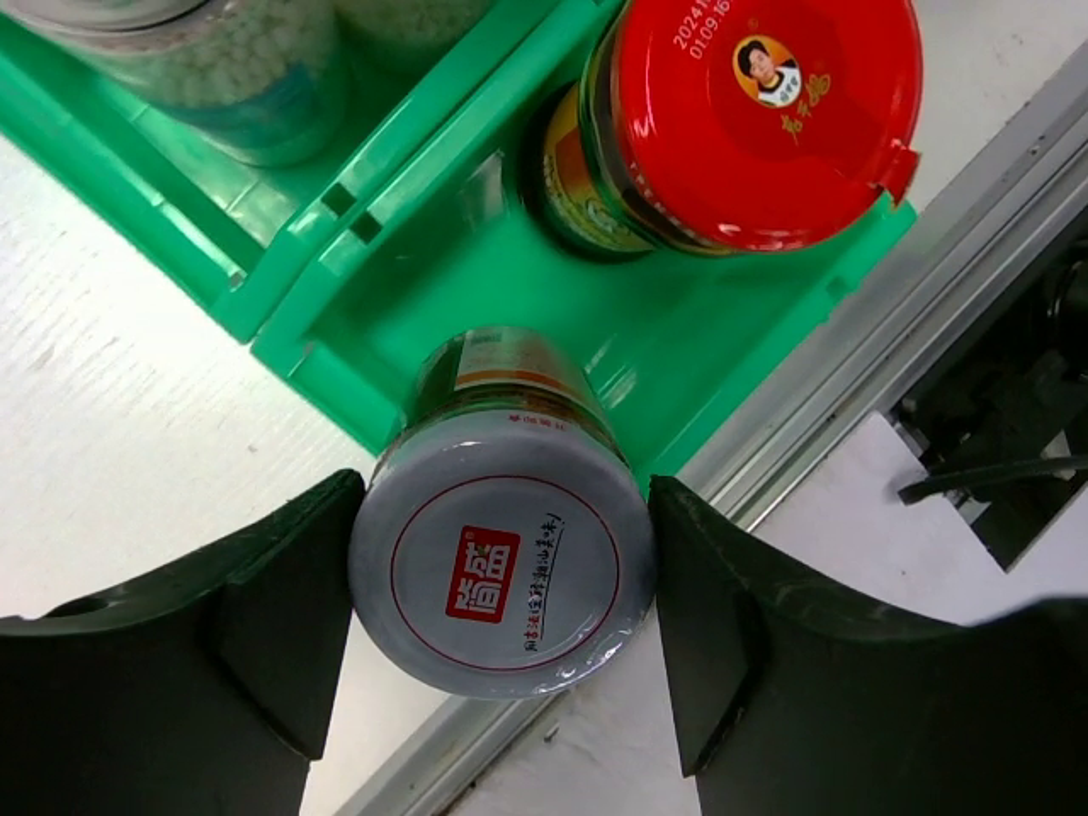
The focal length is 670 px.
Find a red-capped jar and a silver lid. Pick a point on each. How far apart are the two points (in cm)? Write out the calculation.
Red-capped jar: pixel (726, 126), depth ≈ 12.9 cm
Silver lid: pixel (500, 565), depth ≈ 12.0 cm
Difference in the image plane ≈ 9.4 cm
Depth difference = 12.9 − 12.0 = 0.9 cm
Total distance = √(difference in the image plane² + depth difference²) = √(9.4² + 0.9²) = 9.4 cm
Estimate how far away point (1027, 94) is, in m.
0.289
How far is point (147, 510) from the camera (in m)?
0.254
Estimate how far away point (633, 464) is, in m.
0.215
